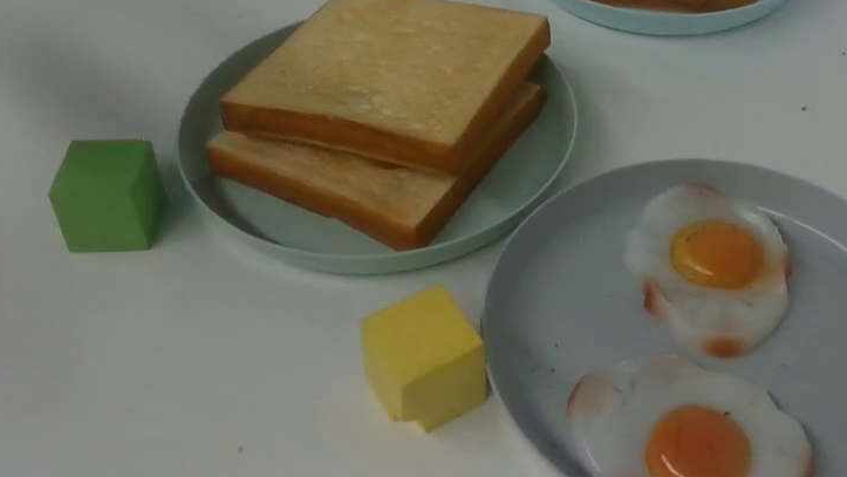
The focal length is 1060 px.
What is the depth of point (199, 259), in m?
0.459
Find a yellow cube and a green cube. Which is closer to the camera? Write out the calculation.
Yellow cube: pixel (424, 355), depth ≈ 37.9 cm
Green cube: pixel (107, 192), depth ≈ 44.3 cm
Depths: 37.9 < 44.3
Answer: yellow cube
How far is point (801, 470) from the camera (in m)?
0.379
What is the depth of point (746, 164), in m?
0.485
